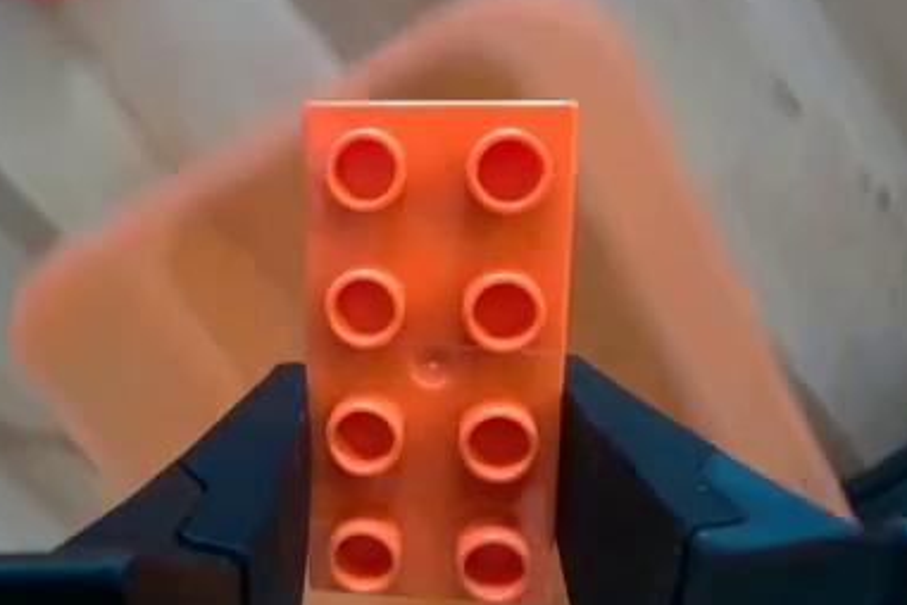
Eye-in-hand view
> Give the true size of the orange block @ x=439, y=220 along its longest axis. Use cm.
5.9
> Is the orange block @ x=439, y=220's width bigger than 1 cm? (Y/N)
Y
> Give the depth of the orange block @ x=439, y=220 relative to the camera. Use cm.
8.8
